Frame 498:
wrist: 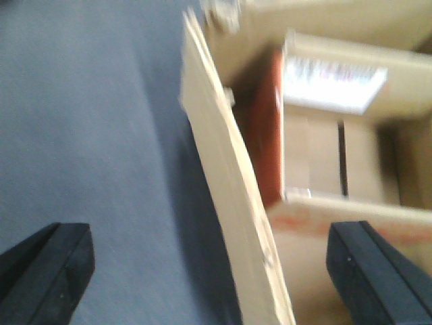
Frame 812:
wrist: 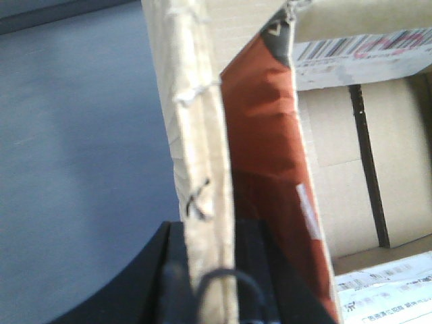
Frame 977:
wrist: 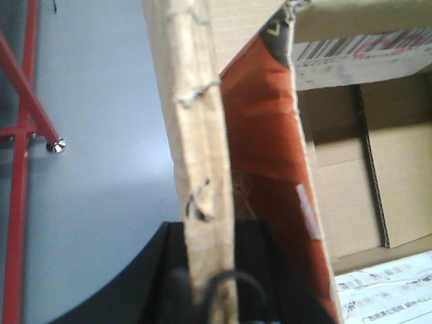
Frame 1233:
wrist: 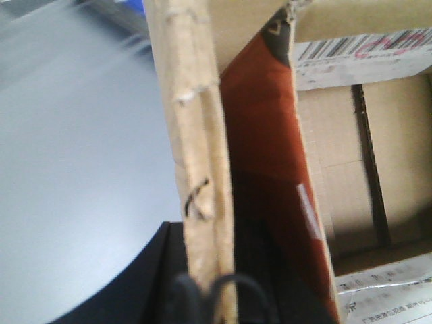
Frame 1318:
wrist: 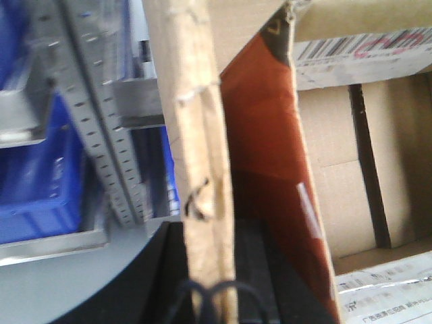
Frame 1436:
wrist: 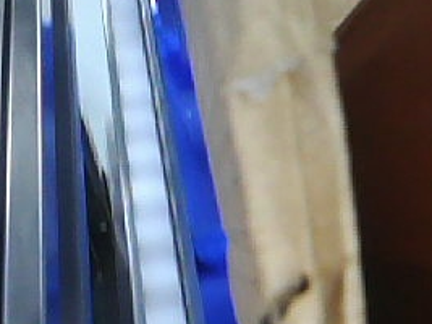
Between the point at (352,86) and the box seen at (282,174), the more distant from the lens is the point at (352,86).
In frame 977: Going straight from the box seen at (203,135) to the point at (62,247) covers 105 centimeters.
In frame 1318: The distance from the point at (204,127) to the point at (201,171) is 1 centimeter.
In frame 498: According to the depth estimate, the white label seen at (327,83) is 33 centimeters from the camera.
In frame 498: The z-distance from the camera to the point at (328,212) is 27 centimeters.
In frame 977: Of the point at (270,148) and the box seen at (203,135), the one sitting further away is the point at (270,148).
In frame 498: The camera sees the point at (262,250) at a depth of 20 centimeters.
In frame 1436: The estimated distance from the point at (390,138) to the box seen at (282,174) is 6 centimeters.
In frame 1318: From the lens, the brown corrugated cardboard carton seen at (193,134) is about 8 centimeters away.
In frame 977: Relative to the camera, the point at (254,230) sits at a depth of 10 centimeters.
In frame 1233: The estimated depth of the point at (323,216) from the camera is 25 centimeters.
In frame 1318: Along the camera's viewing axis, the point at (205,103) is 8 centimeters out.
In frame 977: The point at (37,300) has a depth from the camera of 99 centimeters.
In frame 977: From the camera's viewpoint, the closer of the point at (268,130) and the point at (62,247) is the point at (268,130).
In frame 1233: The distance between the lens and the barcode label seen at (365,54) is 16 centimeters.
